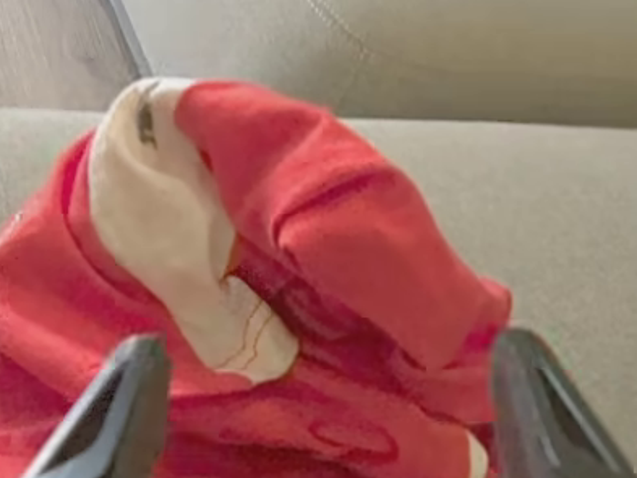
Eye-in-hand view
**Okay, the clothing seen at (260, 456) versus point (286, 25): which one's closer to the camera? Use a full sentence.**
Between the clothing seen at (260, 456) and point (286, 25), the lens is nearest to the clothing seen at (260, 456).

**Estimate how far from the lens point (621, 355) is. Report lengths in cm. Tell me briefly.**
The distance from the camera to point (621, 355) is 39.2 cm.

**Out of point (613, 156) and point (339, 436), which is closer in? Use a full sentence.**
Comparing how far point (613, 156) and point (339, 436) are from the camera, the nearer is point (339, 436).

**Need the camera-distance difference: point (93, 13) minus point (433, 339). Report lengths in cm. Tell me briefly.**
Depth-wise, point (93, 13) exceeds point (433, 339) by 92.6 cm.

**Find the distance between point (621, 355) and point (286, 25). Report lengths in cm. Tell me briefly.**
The Euclidean distance from point (621, 355) to point (286, 25) measures 38.7 cm.

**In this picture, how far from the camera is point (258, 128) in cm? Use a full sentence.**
As far as I can tell, point (258, 128) is 19.3 cm from the camera.

